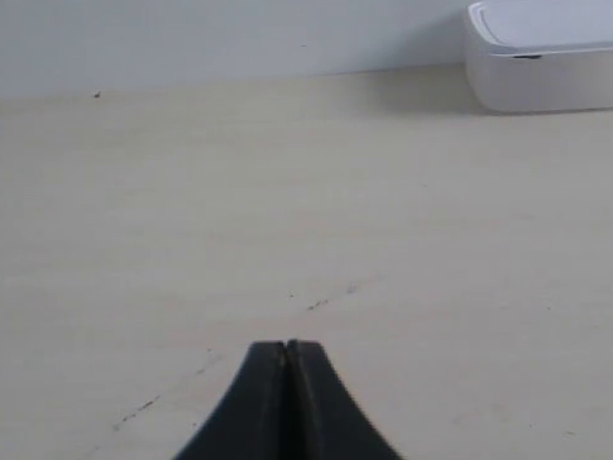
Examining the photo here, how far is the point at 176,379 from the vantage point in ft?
1.133

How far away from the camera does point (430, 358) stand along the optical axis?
344 mm

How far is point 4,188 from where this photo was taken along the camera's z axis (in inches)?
20.98

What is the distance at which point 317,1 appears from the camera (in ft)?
2.033

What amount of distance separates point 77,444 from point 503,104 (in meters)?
0.441

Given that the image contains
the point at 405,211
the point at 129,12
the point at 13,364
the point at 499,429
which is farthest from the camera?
the point at 129,12

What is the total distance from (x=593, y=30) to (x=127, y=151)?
42.3 cm

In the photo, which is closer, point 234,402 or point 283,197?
point 234,402

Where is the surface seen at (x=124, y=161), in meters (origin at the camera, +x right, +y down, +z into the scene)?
(-0.164, -0.062, 0.554)

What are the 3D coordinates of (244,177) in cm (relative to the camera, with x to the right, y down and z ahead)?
(-5.1, -4.4, 51.4)

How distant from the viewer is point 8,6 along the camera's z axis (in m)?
0.626

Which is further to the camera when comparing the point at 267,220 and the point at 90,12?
the point at 90,12

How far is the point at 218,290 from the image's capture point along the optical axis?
40.3 centimetres

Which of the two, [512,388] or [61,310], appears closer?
[512,388]

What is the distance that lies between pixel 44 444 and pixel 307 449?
285 mm

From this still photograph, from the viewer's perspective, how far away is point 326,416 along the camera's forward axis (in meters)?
0.088

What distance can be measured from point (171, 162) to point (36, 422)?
0.270 m

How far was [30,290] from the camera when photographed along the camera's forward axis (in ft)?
1.376

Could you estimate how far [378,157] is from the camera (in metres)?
0.521

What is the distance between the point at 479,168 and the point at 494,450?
0.828 ft

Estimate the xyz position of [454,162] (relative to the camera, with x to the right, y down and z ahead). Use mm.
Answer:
(118, -54, 504)

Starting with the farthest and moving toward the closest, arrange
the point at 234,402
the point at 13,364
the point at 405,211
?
the point at 405,211 → the point at 13,364 → the point at 234,402

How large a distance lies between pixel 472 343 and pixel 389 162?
0.661 ft
